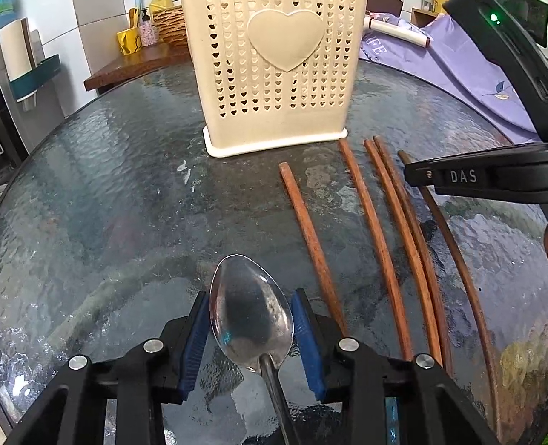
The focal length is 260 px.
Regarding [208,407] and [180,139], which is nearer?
[208,407]

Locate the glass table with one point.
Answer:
(104, 207)

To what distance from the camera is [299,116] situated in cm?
20.8

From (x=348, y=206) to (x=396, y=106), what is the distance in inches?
9.28

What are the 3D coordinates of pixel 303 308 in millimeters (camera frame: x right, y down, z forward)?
(12, 35, 101)

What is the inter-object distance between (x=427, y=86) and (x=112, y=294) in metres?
0.593

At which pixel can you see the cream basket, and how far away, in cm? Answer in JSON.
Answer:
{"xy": [274, 67], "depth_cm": 16.8}

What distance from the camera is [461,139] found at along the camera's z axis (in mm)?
267

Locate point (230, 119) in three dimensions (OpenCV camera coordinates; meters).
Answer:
(-0.033, -0.081, 0.193)

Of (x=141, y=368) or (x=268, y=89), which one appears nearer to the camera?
(x=141, y=368)

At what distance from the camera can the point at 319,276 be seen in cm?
14.0

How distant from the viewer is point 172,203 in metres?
0.181

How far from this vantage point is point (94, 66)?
58.1 cm

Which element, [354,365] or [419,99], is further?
[419,99]

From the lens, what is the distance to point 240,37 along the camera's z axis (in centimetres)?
14.3

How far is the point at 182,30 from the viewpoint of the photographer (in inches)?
21.54

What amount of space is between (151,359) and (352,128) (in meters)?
0.265

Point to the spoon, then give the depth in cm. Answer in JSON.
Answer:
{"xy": [251, 318], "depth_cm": 10.9}

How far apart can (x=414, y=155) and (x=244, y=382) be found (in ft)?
0.793

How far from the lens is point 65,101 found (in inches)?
23.86
